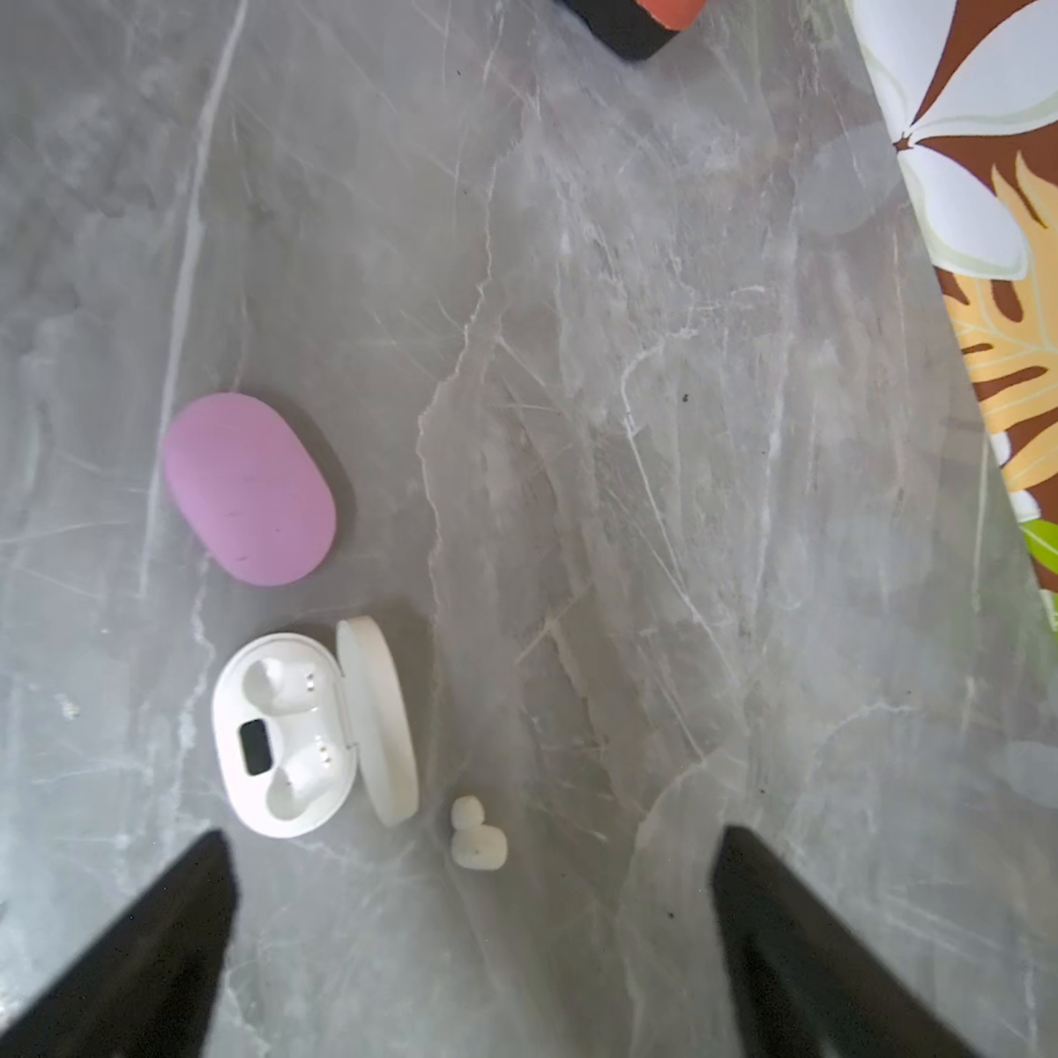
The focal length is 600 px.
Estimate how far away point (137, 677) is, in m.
0.187
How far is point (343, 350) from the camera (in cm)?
22.4
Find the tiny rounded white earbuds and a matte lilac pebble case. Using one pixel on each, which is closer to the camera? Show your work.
Tiny rounded white earbuds: pixel (482, 847), depth ≈ 21.8 cm
Matte lilac pebble case: pixel (249, 488), depth ≈ 18.1 cm
Depths: 18.1 < 21.8
Closer: matte lilac pebble case
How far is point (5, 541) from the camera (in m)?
0.176
